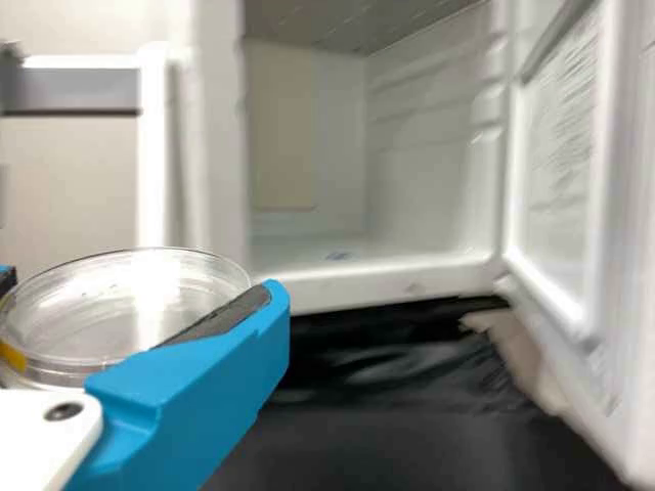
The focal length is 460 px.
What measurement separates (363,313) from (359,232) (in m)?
0.284

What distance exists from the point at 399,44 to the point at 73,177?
71.7 centimetres

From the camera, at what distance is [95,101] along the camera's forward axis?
480mm

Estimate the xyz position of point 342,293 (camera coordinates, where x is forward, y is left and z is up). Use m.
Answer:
(0.420, -0.014, -0.044)

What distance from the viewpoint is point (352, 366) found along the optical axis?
0.429m

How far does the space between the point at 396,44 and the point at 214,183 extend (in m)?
0.397

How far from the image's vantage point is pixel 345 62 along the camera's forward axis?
27.08 inches

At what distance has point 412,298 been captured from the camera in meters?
0.443

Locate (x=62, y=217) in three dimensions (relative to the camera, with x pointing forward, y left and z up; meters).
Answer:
(0.971, 0.553, 0.058)

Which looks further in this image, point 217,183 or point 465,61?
point 465,61

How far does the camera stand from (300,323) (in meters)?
0.436

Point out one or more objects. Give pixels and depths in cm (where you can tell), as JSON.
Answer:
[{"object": "white incubator", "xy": [384, 284], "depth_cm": 42.8}, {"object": "petri dish", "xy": [124, 308]}]

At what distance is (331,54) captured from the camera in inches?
27.03

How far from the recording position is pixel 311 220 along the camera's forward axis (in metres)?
0.713

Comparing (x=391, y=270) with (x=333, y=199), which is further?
(x=333, y=199)

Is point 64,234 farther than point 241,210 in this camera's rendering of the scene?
Yes

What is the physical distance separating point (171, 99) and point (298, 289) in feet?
0.732

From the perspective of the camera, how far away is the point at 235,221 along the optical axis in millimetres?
380
